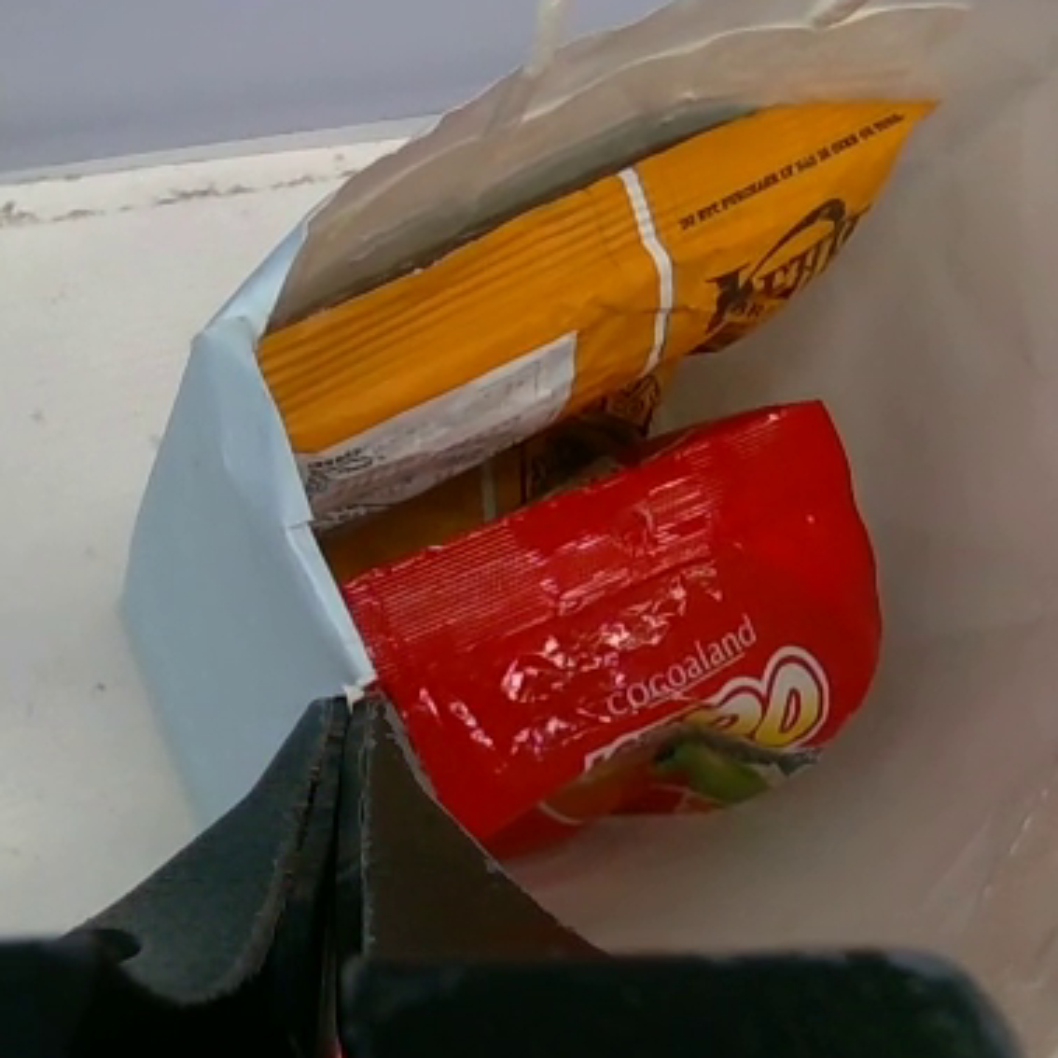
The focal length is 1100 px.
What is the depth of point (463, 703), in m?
0.217
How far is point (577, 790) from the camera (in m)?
0.226
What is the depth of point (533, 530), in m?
0.234
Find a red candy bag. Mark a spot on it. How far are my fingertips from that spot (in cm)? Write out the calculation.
Where the fingertips would meet: pixel (355, 713), depth ≈ 14.8 cm
Red candy bag: pixel (650, 642), depth ≈ 22.7 cm
Forward = object depth - fingertip depth = 22.7 - 14.8 = 7.9 cm
Right of the fingertips ≈ 5.7 cm
Down from the fingertips ≈ -0.2 cm
Distance = √(forward² + right² + down²) = √(7.9² + 5.7² + (-0.2)²) = 9.7 cm
